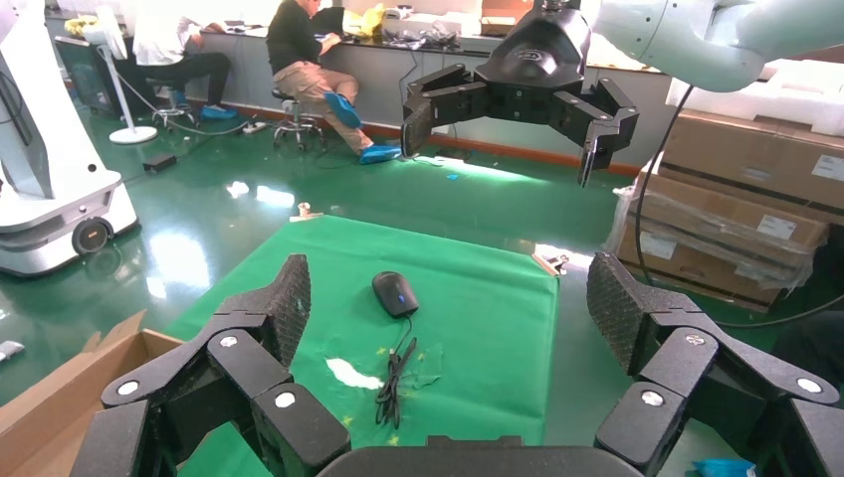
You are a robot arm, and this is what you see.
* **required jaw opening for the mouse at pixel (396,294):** 2.3 in.
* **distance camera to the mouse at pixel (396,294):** 28.4 in.
